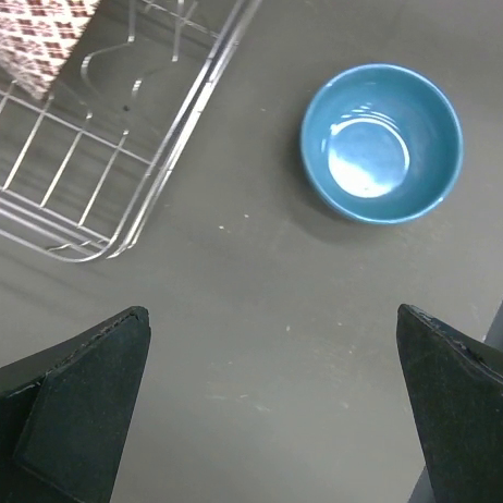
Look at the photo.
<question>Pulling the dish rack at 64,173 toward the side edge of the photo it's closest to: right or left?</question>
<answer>left</answer>
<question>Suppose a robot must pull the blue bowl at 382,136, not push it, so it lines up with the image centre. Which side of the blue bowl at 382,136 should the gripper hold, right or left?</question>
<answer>left</answer>
